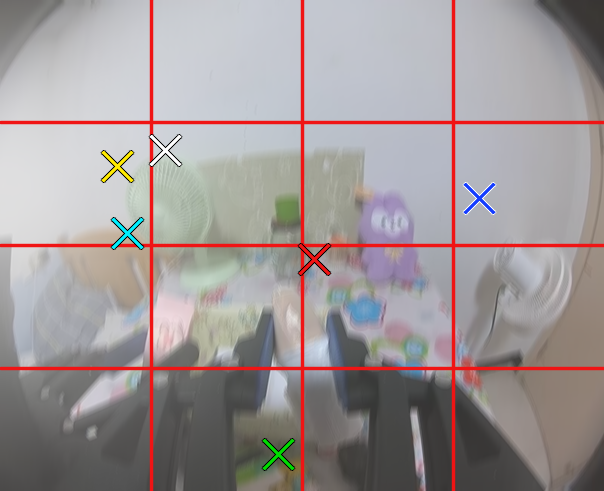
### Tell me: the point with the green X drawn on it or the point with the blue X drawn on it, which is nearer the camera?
the point with the green X drawn on it

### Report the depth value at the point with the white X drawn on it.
roughly 0.557 m

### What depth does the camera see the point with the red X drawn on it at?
roughly 0.631 m

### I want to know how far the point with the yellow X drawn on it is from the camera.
roughly 0.584 m

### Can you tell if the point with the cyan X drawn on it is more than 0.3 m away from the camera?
yep

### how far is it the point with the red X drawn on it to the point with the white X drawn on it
roughly 0.555 m

